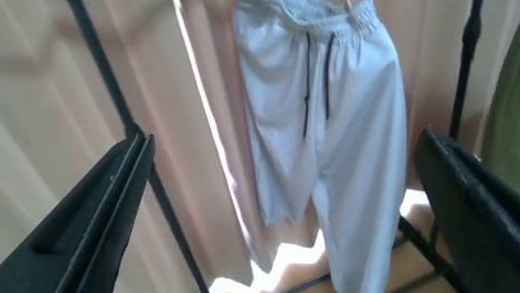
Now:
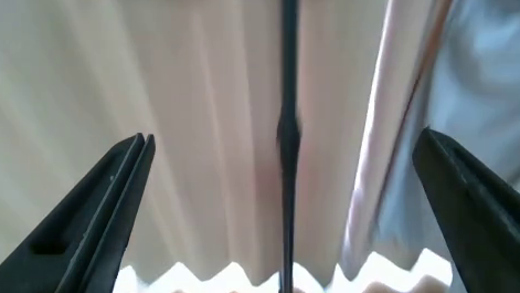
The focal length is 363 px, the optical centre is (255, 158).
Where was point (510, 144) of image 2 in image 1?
[295, 103]
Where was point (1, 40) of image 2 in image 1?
out of view
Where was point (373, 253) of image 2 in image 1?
[282, 244]
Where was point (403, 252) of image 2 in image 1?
[298, 231]
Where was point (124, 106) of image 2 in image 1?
[6, 172]
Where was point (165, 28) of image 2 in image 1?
[22, 95]
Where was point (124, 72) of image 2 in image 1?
out of view
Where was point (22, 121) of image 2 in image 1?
out of view
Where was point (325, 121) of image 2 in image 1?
[184, 135]
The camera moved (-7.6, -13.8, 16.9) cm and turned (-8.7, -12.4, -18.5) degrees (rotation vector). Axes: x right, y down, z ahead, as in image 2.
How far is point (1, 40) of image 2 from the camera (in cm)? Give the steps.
Match in image 1: out of view, so can't triangulate
Depth ≈ 58.5 cm
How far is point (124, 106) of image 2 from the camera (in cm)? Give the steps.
Match in image 1: (6, 172)
Lens distortion: small
With the camera's turn undone = (6, 172) rotated by (8.7, 12.4, 18.5) degrees = (119, 58)
Shift in y = 58 - 106 = -48 px
Pixels from centre = 58 - 158 = -100 px
Depth = (focal length × move down - pixels from centre × move ahead) / shift = (363 × (-13.8) - (-100) × 16.9) / (-48) = (-5009.4 - (-1690)) / (-48) = -3319.4 / (-48) = 69.2 cm
